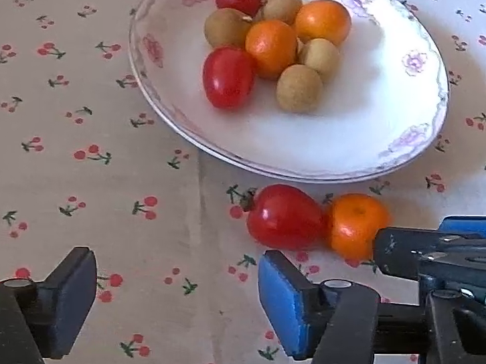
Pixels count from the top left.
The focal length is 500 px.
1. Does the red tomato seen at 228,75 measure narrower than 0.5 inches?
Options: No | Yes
No
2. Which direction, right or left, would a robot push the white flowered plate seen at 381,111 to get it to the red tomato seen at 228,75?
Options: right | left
left
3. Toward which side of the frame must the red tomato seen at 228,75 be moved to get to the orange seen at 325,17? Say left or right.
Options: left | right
right
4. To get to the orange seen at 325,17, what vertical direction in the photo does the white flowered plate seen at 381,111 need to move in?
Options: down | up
up
